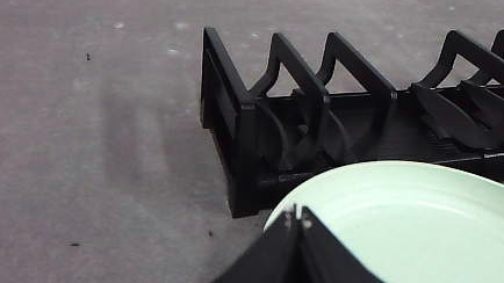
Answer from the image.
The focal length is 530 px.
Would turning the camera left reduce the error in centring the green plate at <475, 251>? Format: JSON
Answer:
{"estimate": "no"}
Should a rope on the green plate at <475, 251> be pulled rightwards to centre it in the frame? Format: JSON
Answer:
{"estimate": "no"}
